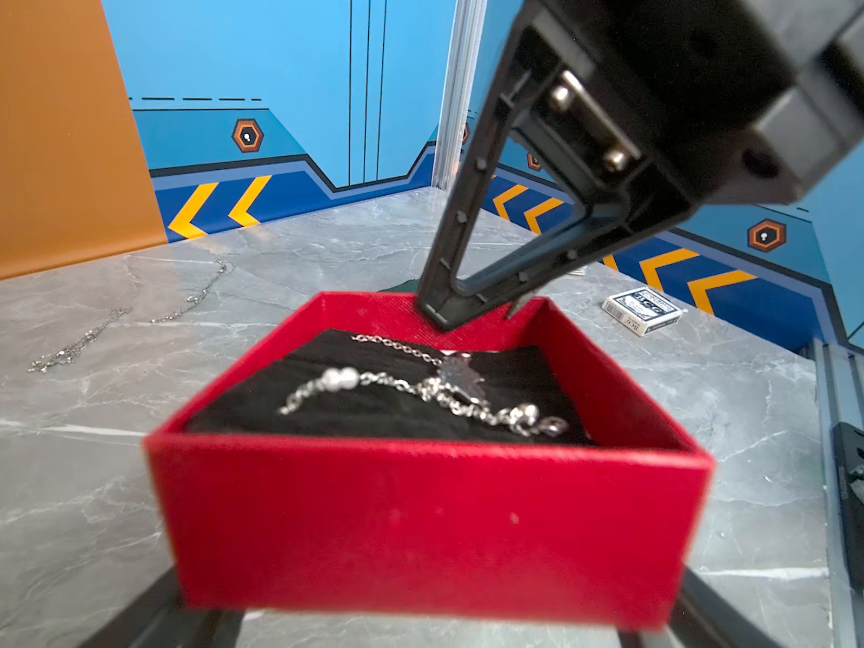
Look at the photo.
Before grasping the red jewelry box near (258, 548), should you move the gripper right?
Nope
I'd like the distance from the camera to the red jewelry box. In centimetres, please.
5.6 cm
